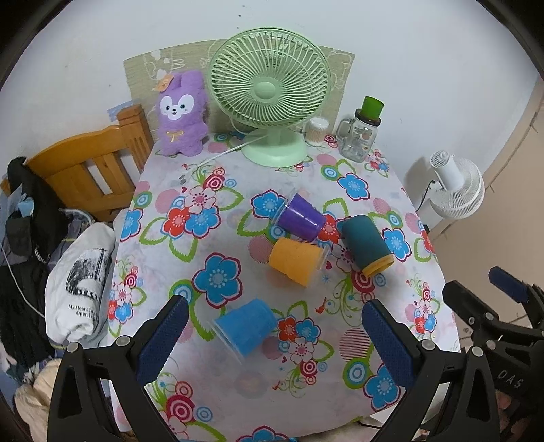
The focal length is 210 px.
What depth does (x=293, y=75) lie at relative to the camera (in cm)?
25.4

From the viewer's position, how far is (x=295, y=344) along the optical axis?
0.294 meters

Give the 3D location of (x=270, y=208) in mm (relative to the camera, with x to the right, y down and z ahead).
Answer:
(-6, -58, 421)

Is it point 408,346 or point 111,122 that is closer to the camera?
point 408,346

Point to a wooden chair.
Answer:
(88, 167)

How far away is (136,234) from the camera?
0.362 m

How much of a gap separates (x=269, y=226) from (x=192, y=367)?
286mm

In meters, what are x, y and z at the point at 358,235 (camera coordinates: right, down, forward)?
(0.151, -0.002, 0.351)

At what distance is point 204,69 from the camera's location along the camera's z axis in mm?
372

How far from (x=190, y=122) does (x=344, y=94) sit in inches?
17.11

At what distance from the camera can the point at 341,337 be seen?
302 millimetres

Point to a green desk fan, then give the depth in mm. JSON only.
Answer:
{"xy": [270, 92], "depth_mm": 281}

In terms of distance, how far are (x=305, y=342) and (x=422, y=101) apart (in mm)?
805

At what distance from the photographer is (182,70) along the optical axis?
35.8 cm

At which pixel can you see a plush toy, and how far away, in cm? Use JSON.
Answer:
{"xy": [182, 114], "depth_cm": 39.6}

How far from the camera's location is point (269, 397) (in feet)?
0.808

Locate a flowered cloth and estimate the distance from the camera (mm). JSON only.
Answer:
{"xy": [218, 211], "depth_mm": 407}

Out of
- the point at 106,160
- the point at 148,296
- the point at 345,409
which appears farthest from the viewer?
the point at 106,160

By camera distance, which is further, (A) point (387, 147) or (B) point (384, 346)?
(A) point (387, 147)

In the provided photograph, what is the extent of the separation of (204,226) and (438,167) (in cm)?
78.8

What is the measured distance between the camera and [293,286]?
34.2 cm
